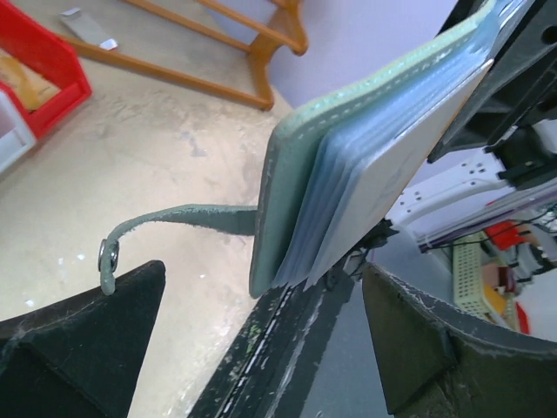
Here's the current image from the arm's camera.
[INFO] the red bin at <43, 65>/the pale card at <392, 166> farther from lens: The red bin.
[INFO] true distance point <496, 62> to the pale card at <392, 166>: 112 millimetres.
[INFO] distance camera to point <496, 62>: 160 millimetres.
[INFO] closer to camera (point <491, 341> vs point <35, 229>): Point <491, 341>.
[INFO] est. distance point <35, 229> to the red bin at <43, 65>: 236 millimetres.
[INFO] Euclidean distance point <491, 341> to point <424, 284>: 907 millimetres.
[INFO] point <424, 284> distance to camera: 900 millimetres.
